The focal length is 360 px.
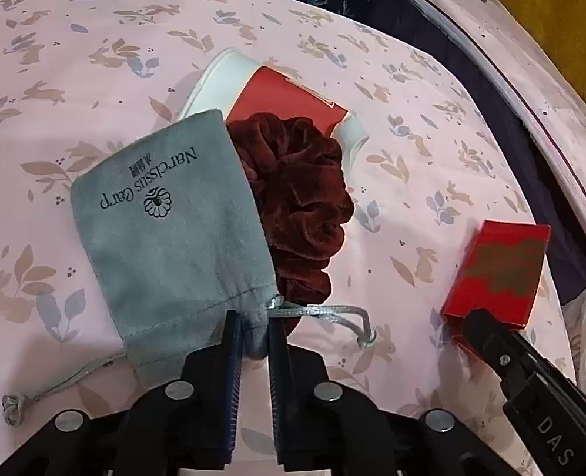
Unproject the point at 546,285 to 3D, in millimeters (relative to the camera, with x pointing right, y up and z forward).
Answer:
(218, -41, 251)

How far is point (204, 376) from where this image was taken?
86mm

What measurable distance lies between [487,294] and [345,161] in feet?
0.37

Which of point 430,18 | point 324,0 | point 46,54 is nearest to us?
point 46,54

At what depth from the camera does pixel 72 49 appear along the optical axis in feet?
0.59

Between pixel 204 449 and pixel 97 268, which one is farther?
pixel 97 268

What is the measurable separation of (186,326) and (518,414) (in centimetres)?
12.5

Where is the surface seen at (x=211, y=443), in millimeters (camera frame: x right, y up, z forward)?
(-16, -43, 65)

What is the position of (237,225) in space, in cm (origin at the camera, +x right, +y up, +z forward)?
(-1.9, 0.4, 12.2)

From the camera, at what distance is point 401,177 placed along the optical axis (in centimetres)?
23.5

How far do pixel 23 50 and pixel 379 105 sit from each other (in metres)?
0.27

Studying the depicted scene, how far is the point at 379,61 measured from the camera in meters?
0.31

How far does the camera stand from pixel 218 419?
0.07 metres

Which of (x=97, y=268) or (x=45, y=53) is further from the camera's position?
(x=45, y=53)

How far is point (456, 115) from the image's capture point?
0.32 m

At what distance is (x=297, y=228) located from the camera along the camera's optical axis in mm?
126

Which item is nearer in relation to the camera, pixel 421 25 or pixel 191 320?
pixel 191 320

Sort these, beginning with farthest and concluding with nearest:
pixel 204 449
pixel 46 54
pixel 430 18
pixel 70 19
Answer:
pixel 430 18 → pixel 70 19 → pixel 46 54 → pixel 204 449

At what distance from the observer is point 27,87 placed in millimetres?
154

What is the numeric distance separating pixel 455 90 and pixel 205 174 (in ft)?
1.16

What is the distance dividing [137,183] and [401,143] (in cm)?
19.4

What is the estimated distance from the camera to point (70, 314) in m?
0.12

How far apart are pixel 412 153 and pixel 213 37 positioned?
6.70 inches
